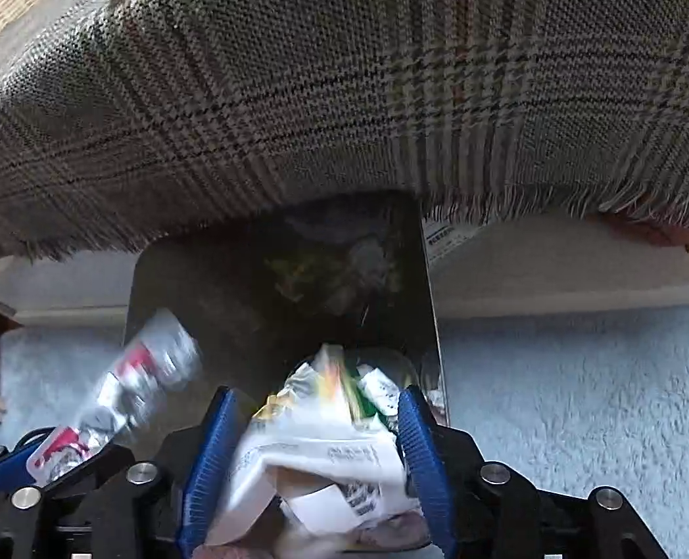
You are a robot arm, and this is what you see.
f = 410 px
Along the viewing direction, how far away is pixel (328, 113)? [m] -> about 0.169 metres
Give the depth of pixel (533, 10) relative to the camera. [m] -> about 0.110 metres
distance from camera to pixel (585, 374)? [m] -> about 0.369 metres
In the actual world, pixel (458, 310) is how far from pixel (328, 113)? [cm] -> about 30.7 centimetres
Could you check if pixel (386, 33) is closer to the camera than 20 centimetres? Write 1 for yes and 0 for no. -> 1
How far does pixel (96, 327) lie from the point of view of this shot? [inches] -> about 21.7 inches
